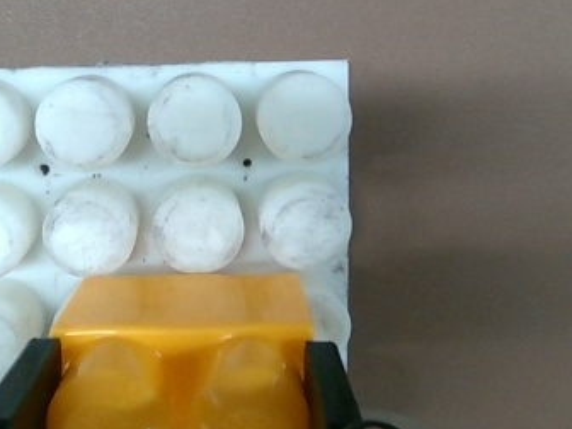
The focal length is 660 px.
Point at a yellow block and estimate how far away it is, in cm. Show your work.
Position in the image: (186, 360)
Endpoints: (62, 379), (302, 379)
Apparent span = 302 − 62 = 240 px
Actual span ≈ 5.2 cm
Distance = focal length × actual span ÷ apparent span = 660 × 5.2 ÷ 240 = 14.3 cm
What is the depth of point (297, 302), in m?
0.17
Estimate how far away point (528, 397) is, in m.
0.23
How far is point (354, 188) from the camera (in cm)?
21.0
